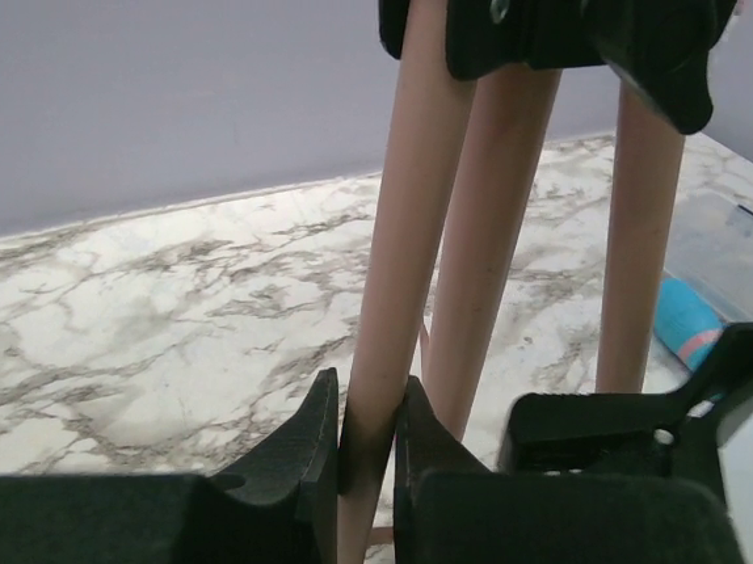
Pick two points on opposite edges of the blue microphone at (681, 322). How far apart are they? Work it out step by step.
Actual size ≈ 4.7 cm
Edge pixels: (662, 342), (703, 300)
Size in pixels = √((703 - 662)² + (342 - 300)²) = 59 px
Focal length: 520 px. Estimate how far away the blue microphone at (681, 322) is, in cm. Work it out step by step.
Depth = focal length × actual size / size in pixels = 520 × 4.7 / 59 = 41.4 cm
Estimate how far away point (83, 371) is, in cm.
39.1
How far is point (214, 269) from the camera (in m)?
0.478
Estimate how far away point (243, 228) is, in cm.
52.4
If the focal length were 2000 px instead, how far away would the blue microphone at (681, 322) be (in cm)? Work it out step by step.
Depth = focal length × actual size / size in pixels = 2000 × 4.7 / 59 = 159.3 cm
